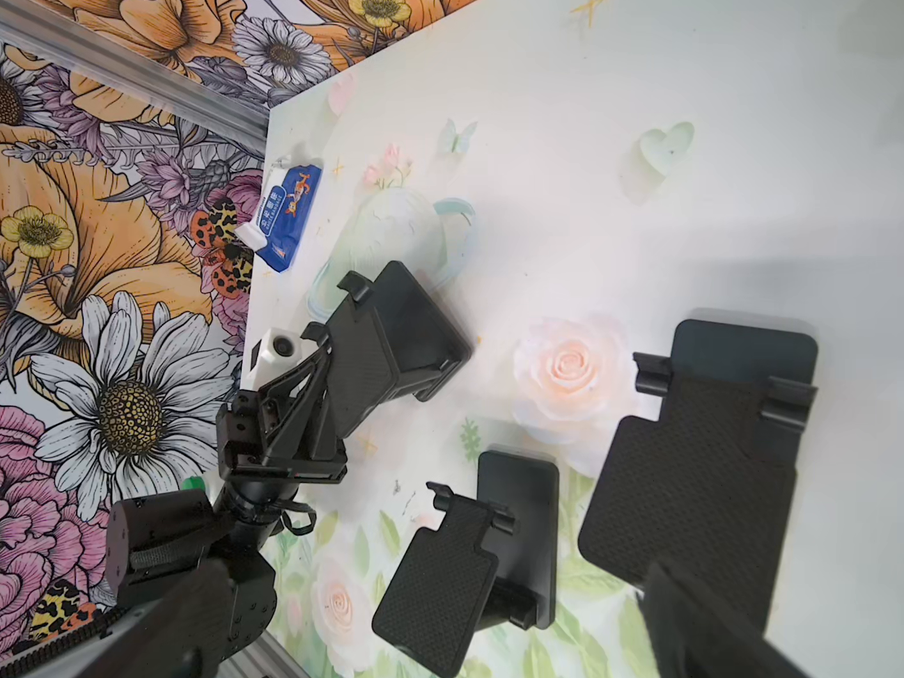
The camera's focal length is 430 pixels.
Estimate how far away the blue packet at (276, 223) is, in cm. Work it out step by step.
Physical size ≈ 13.5 cm
Edge pixels: (259, 256), (309, 165)
Apparent size = √((309 − 259)² + (256 − 165)²) = 104 px
Distance from the camera = focal length × physical size ÷ apparent size = 430 × 13.5 ÷ 104 = 55.8 cm
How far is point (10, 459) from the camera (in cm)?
52.4
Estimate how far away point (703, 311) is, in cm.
27.6
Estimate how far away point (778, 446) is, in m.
0.178
